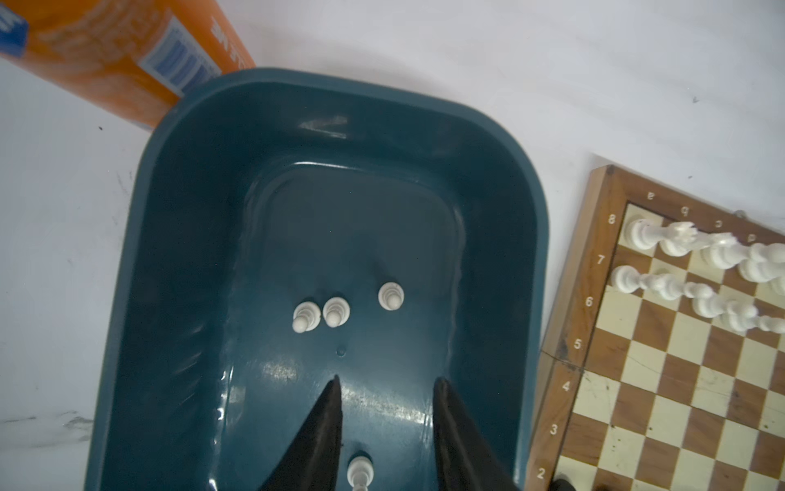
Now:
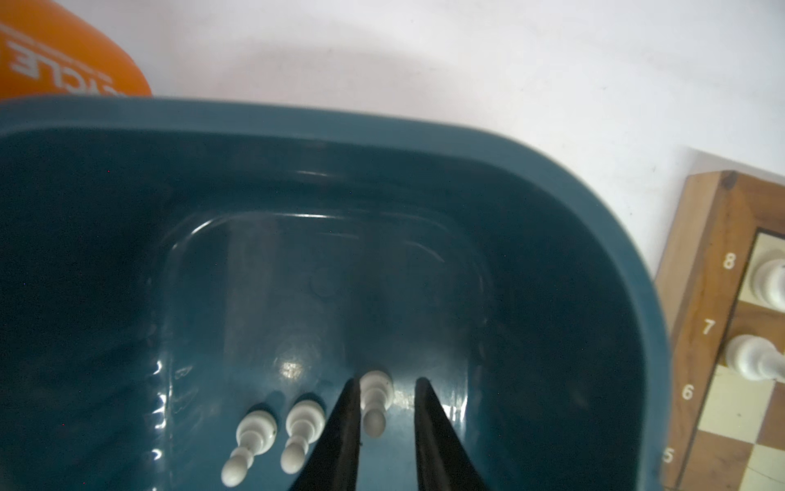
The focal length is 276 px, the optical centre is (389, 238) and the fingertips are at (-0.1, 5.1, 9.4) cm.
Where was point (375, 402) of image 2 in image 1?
[390, 299]
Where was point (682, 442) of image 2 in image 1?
[586, 335]
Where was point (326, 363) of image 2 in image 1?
[353, 273]
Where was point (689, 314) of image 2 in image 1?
[589, 250]
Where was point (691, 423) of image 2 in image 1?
[592, 322]
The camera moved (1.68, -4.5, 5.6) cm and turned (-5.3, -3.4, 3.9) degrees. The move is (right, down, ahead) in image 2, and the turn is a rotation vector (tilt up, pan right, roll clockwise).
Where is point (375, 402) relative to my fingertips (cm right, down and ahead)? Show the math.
Match in image 1: (390, 299)
Lens distortion: small
With the camera's turn undone = (390, 299) rotated by (5.3, 3.4, -3.9) degrees = (409, 272)
Shift in y = 272 - 402 = -130 px
Pixels from centre = 272 - 238 = 34 px
Depth = (focal length · move down - pixels from centre · move ahead) / shift = (276 · (-4.5) - 34 · 5.6) / (-130) = (-1242 - 190.4) / (-130) = -1432.4 / (-130) = 11.0 cm
Right of the camera ≈ -0.5 cm
Down from the camera ≈ 6.1 cm
From the fingertips = (right, down, depth) - fingertips = (-0.5, 6.1, 11.0) - (-0.1, 5.1, 9.4) = (-0.4, 1.0, 1.6) cm
Would the fingertips close on that exact spot? maybe
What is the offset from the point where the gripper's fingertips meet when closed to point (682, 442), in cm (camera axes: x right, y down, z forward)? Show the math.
Match in image 1: (586, 335)
Lens distortion: small
With the camera's turn undone = (586, 335) rotated by (5.3, 3.4, -3.9) degrees = (612, 297)
Shift in y = 297 - 442 = -145 px
Pixels from centre = 297 - 238 = 59 px
Depth = (focal length · move down - pixels from centre · move ahead) / shift = (276 · (-4.5) - 59 · 5.6) / (-145) = (-1242 - 330.4) / (-145) = -1572.4 / (-145) = 10.8 cm
Right of the camera ≈ 11.5 cm
Down from the camera ≈ 7.5 cm
From the fingertips = (right, down, depth) - fingertips = (11.5, 7.5, 10.8) - (-0.1, 5.1, 9.4) = (11.6, 2.4, 1.4) cm
Would the fingertips close on that exact spot? no
